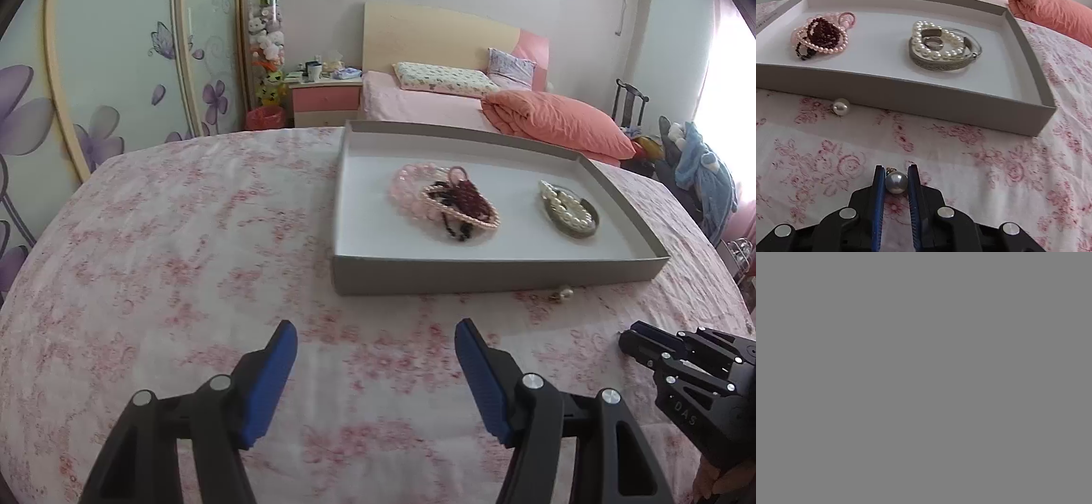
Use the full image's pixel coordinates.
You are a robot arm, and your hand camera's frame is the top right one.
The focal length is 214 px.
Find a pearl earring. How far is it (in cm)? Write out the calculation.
Position in the image: (896, 183)
Edges: (895, 194), (897, 170)
Apparent size = √((897 − 895)² + (194 − 170)²) = 24 px
True size ≈ 1.4 cm
Depth = focal length × true size ÷ apparent size = 214 × 1.4 ÷ 24 = 12.5 cm
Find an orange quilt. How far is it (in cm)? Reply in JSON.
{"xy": [1066, 23], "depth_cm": 71.3}
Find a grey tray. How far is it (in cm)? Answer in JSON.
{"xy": [883, 88], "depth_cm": 14.2}
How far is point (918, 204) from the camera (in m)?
0.09
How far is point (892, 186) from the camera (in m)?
0.12
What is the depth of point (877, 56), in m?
0.21
